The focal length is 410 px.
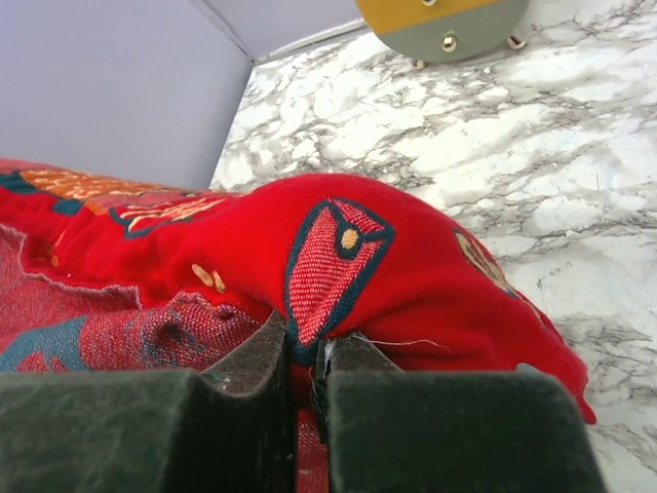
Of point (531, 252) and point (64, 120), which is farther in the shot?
point (64, 120)

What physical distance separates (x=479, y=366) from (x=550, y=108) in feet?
1.627

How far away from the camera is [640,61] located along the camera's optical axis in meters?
0.468

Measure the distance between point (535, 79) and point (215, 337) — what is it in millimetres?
571

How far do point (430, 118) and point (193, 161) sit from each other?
1.833 ft

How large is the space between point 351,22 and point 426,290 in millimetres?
849

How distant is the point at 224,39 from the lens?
0.962 meters

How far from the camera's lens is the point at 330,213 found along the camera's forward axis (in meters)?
0.123

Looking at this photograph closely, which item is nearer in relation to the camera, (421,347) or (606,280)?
(421,347)

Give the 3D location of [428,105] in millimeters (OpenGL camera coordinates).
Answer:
(153, 223, -629)

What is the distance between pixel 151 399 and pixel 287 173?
0.756 m

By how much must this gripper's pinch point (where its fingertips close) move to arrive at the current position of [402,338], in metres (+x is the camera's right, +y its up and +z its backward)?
(0.028, -0.008, 0.032)

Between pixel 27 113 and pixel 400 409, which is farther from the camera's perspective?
pixel 27 113

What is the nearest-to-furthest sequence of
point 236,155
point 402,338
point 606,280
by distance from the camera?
point 402,338, point 606,280, point 236,155

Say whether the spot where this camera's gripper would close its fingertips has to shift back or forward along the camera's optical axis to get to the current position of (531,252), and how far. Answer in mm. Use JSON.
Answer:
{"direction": "forward", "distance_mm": 318}

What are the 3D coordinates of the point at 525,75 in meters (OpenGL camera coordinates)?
(0.267, 0.237, -0.549)

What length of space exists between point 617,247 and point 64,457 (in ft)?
1.655

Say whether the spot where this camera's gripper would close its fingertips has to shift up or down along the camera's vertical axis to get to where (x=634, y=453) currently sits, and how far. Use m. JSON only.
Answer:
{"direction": "down", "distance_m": 0.165}

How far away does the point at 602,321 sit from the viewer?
0.405m

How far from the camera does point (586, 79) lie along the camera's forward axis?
0.497 meters

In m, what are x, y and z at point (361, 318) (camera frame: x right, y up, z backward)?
(0.008, -0.019, -0.108)

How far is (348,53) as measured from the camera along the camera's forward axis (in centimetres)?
78.7

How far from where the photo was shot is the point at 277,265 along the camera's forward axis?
0.119 m

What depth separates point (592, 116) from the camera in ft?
1.568

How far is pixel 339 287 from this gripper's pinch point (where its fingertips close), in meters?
0.041

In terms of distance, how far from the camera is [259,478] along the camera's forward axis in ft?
0.186

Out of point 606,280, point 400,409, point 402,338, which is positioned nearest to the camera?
point 400,409
